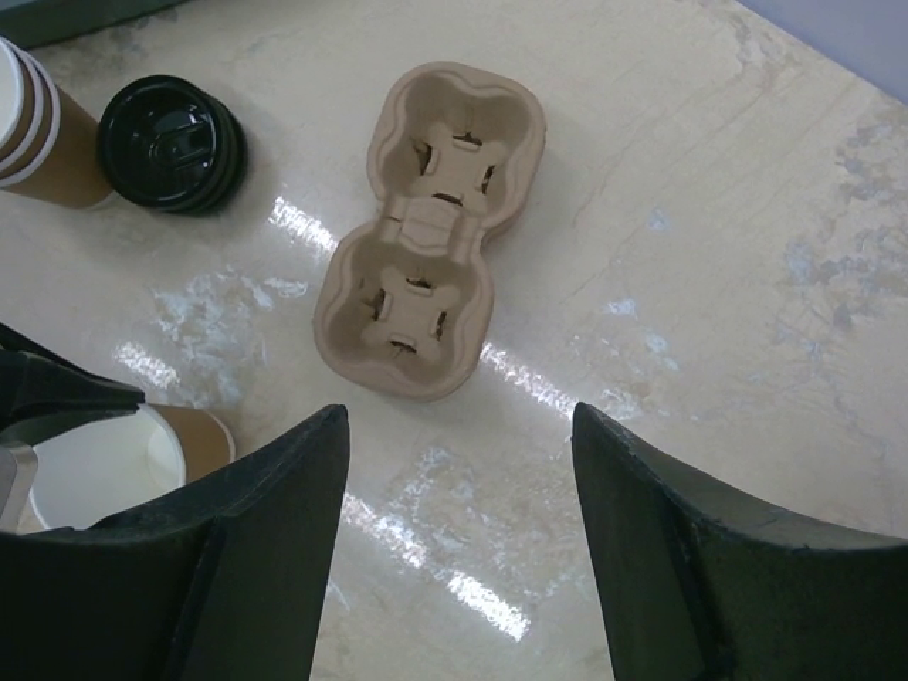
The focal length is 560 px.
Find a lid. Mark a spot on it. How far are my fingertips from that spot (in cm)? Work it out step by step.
Where the fingertips would meet: pixel (459, 416), depth ≈ 14.9 cm
Lid: pixel (162, 134), depth ≈ 38.7 cm
Ahead = object depth - fingertip depth = 38.7 - 14.9 = 23.8 cm
Right of the fingertips ≈ -21.1 cm
Down from the fingertips ≈ -16.9 cm
Straight-line distance = sqrt(ahead^2 + right^2 + down^2) = sqrt(23.8^2 + (-21.1)^2 + (-16.9)^2) = 36.0 cm
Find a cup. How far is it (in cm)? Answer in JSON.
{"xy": [108, 467], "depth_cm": 36.2}
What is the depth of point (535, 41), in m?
0.425
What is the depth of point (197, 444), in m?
0.345
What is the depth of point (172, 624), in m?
0.061
